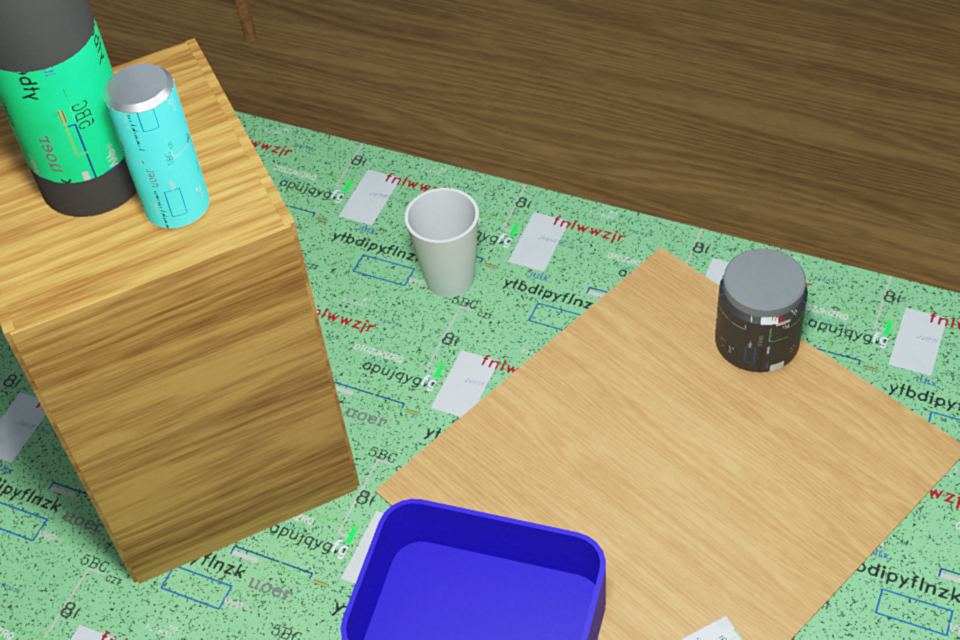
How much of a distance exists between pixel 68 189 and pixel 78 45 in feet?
0.446

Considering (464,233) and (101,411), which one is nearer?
(101,411)

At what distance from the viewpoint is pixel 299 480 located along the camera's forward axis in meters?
1.413

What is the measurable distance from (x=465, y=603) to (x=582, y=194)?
5.325 ft

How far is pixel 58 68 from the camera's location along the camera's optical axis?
1072 millimetres

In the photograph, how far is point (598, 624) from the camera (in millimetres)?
1328

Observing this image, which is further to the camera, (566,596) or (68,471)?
(68,471)

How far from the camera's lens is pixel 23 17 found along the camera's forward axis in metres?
1.030

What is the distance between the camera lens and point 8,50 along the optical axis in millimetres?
1051

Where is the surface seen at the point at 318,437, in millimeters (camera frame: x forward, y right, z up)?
(1377, -152, -111)

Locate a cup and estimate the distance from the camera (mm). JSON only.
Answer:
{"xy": [444, 222], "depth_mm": 1609}

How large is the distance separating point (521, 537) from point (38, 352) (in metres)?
0.475

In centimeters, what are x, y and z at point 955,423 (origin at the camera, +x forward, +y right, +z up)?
(146.8, 47.8, -10.4)

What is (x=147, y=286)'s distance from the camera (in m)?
1.141

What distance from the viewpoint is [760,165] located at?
2912 mm

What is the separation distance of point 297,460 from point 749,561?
43.9cm

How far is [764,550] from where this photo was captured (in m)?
1.389

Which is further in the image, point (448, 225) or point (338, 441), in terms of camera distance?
point (448, 225)
